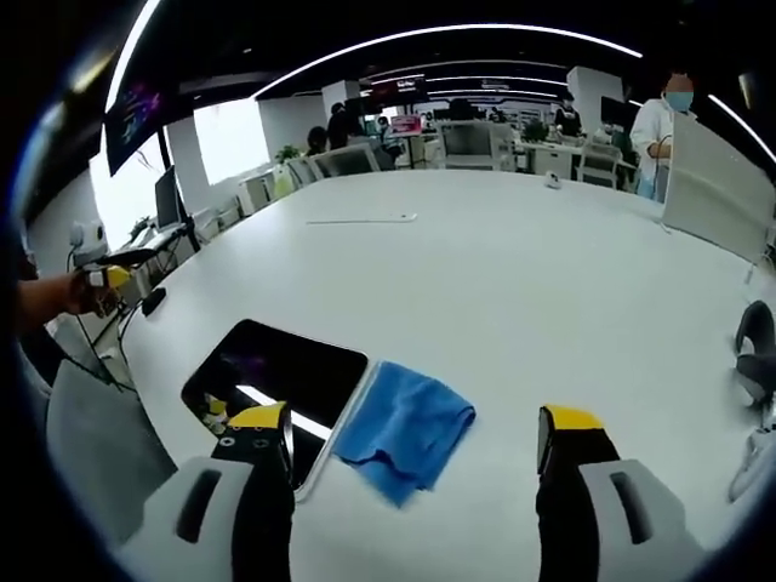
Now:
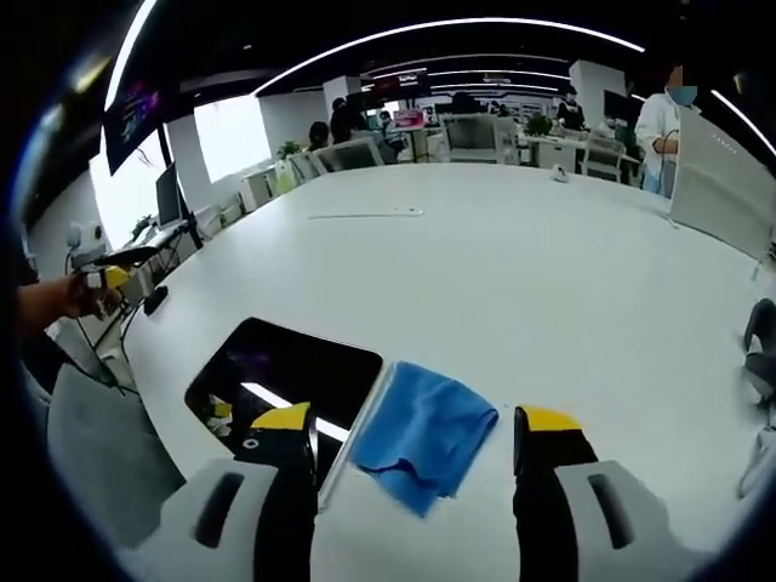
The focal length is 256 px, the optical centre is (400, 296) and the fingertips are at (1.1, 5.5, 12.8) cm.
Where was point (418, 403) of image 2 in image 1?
[397, 400]
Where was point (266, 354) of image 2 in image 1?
[261, 357]
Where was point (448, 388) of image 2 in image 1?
[427, 387]
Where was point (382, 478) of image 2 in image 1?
[363, 469]
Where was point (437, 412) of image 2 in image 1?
[416, 410]
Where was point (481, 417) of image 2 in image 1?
[458, 415]
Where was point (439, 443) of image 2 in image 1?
[417, 439]
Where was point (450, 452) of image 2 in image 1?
[428, 448]
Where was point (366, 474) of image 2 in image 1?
[348, 466]
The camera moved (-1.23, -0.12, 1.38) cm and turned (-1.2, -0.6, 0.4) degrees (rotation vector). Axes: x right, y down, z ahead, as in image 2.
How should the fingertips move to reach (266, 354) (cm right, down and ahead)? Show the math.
In image 1: (261, 357)
Lens distortion: too large to triangulate
Estimated depth: about 26.0 cm
Right of the camera: about -15.4 cm
Down from the camera: about 6.7 cm
From the fingertips = (right, down, depth) - fingertips = (-15.4, 6.7, 26.0) - (1.1, 5.5, 12.8) = (-16.5, 1.2, 13.2) cm
Is that point where the fingertips would close? no
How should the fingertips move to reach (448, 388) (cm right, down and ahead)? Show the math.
In image 1: (427, 387)
Lens distortion: small
Without the rotation = (427, 387) rotated by (1.2, 0.6, -0.4) degrees = (430, 381)
Parallax in x = 430 - 448 = -18 px
Pixels from centre = 430 - 400 = 30 px
Depth = (focal length * move right - pixels from centre * move ahead) / parallax = (256 * (-1.23) - 30 * 1.38) / (-18) = (-314.88 - 41.4) / (-18) = -356.28 / (-18) = 19.8 cm
Right of the camera: about 3.9 cm
Down from the camera: about 7.6 cm
From the fingertips = (right, down, depth) - fingertips = (3.9, 7.6, 19.8) - (1.1, 5.5, 12.8) = (2.8, 2.1, 7.0) cm
Is that point where the fingertips would close? no
